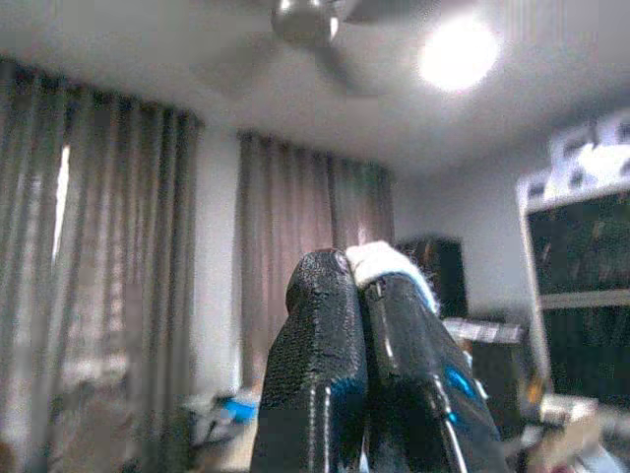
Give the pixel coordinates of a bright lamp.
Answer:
[455, 54]

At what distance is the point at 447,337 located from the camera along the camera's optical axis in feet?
0.23

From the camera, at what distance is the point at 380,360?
0.07 meters

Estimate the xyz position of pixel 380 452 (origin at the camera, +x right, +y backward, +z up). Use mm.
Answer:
(10, -64, -35)

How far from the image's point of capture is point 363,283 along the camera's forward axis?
0.269 feet

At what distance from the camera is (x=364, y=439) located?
0.210 feet

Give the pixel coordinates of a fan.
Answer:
(305, 20)

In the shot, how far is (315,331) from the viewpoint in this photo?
0.06 m

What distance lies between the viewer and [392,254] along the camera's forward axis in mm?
92

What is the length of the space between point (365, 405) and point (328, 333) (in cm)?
1.2

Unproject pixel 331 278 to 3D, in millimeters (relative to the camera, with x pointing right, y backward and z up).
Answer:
(2, -77, -8)

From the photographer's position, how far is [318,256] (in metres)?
0.09

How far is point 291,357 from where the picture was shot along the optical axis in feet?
0.20
